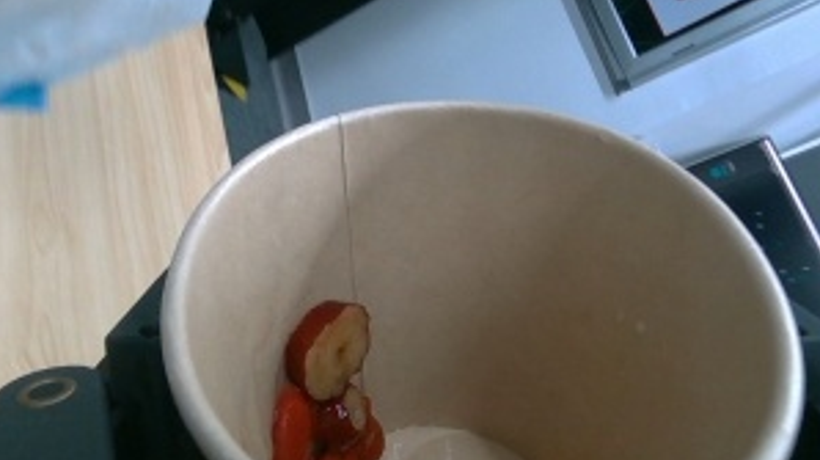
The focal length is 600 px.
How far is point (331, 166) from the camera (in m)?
0.097
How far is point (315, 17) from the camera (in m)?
1.535
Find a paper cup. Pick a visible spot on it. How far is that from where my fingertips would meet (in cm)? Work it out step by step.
Where the fingertips would meet: pixel (439, 263), depth: about 11.2 cm
Paper cup: pixel (485, 323), depth: about 12.9 cm
Ahead = object depth - fingertip depth = 12.9 - 11.2 = 1.7 cm
Right of the fingertips: about 1.1 cm
Down from the fingertips: about 1.4 cm
Straight-line distance = sqrt(ahead^2 + right^2 + down^2) = sqrt(1.7^2 + 1.1^2 + 1.4^2) = 2.5 cm
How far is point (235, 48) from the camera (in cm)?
175.6
